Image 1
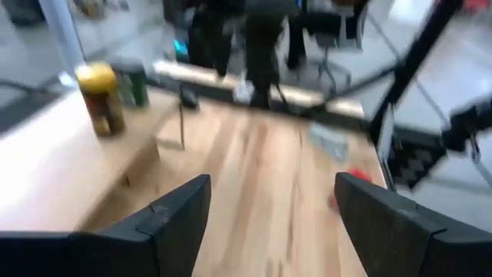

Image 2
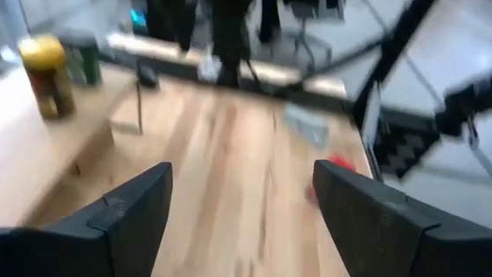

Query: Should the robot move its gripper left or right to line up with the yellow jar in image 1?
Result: Left.
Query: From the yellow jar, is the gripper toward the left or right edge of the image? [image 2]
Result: Right.
